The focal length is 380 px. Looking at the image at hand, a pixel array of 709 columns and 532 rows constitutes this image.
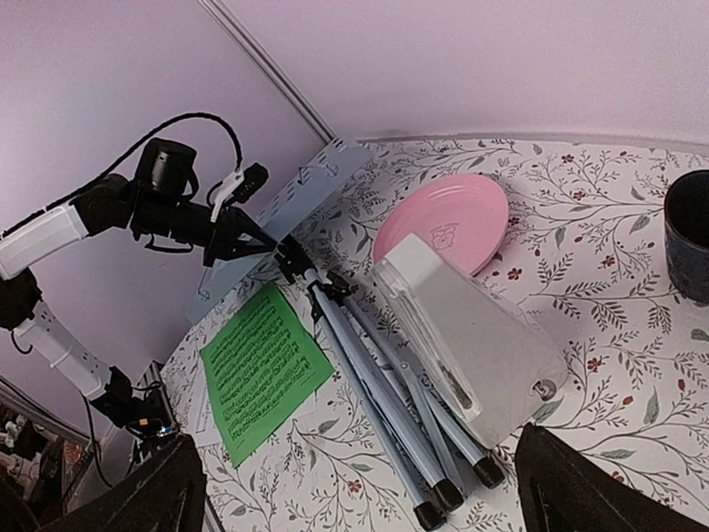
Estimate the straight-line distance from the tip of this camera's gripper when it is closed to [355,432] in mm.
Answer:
327

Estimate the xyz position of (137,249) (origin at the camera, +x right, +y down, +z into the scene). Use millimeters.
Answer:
(-495, -32, 759)

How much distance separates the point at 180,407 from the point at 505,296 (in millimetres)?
604

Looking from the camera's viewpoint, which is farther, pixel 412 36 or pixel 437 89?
pixel 437 89

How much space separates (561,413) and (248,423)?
0.408 m

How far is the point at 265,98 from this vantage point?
0.861 m

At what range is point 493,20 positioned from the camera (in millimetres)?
408

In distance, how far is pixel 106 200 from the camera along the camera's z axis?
40.0 centimetres

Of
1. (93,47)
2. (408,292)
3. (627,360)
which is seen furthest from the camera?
(93,47)

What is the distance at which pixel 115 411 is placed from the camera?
550 mm

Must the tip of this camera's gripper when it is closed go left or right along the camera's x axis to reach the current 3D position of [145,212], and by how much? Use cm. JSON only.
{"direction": "left", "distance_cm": 27.6}

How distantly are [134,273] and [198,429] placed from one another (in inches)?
16.19

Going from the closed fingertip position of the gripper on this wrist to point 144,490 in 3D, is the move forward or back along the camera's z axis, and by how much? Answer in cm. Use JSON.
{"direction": "back", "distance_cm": 2.8}

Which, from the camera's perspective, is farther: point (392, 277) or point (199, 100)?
point (199, 100)

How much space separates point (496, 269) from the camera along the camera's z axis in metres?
0.416

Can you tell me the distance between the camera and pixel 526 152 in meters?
0.500

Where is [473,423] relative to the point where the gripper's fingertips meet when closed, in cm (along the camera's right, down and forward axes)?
(9.0, 7.2, 17.3)

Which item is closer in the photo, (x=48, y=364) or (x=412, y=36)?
(x=412, y=36)

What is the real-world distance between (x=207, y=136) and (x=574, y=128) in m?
0.751

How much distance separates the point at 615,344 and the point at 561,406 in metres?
0.075

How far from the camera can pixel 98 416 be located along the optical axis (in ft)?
2.443

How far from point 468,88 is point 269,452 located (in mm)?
613

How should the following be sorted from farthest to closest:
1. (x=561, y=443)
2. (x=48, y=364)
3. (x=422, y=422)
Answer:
(x=48, y=364) > (x=422, y=422) > (x=561, y=443)

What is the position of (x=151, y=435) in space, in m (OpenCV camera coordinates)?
(-0.389, 0.324, 0.593)

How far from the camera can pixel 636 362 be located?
0.257 metres

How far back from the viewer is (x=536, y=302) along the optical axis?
1.179ft

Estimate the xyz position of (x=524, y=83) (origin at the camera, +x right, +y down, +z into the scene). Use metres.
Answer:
(0.242, -0.259, 0.465)
